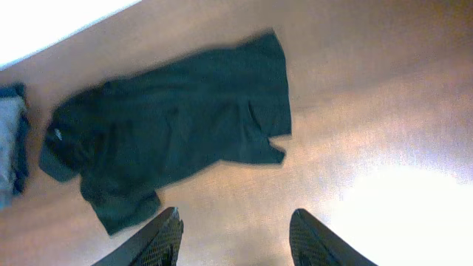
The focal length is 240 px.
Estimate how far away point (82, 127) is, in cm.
53.4
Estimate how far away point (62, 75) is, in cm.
62.3
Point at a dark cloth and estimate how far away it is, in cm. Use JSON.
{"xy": [188, 115], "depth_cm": 51.4}
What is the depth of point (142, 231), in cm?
7.1
